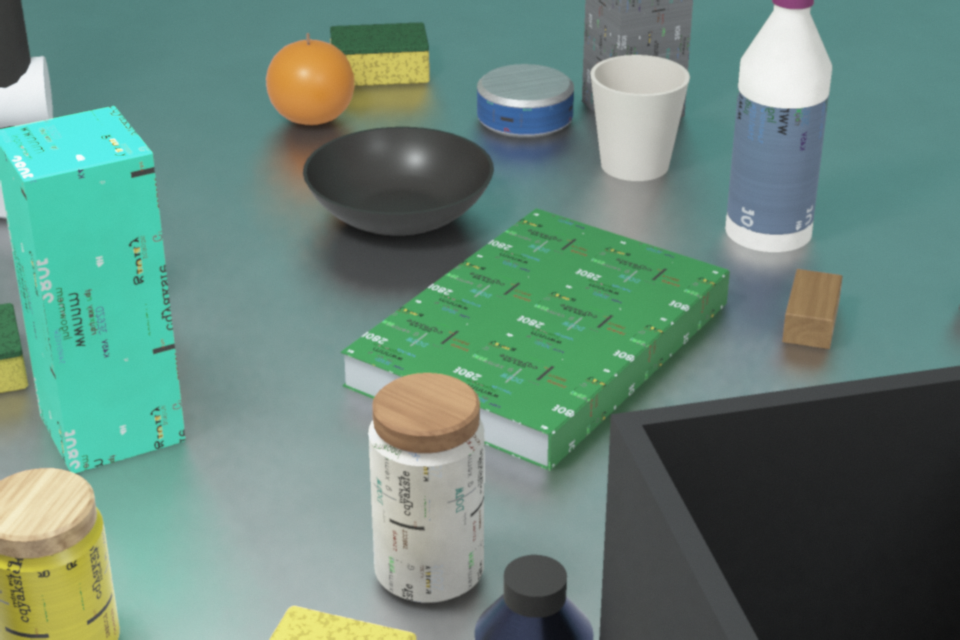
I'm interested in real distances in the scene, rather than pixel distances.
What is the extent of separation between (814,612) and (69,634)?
38.4 cm

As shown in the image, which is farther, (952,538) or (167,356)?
(167,356)

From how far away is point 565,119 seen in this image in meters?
1.463

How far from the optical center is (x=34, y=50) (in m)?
1.616

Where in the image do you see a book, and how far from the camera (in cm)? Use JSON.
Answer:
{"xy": [545, 330], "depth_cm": 114.5}

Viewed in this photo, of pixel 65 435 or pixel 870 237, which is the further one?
pixel 870 237

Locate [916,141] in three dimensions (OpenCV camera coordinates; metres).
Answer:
(0.377, -0.154, 1.452)

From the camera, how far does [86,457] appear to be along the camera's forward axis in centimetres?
105.3

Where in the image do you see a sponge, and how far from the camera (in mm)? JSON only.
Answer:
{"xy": [384, 52], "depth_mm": 1531}

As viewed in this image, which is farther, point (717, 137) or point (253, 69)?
point (253, 69)

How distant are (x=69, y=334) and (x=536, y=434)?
0.292m

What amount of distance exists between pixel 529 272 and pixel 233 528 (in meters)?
0.314

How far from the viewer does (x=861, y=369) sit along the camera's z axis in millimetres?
1155

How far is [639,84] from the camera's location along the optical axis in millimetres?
1410

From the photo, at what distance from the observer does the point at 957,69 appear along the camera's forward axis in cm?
158.1

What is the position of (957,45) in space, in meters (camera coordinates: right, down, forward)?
(0.462, -0.266, 1.629)

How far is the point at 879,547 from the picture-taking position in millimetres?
800

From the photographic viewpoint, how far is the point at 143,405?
1.055 metres

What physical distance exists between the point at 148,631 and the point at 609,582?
0.979 ft
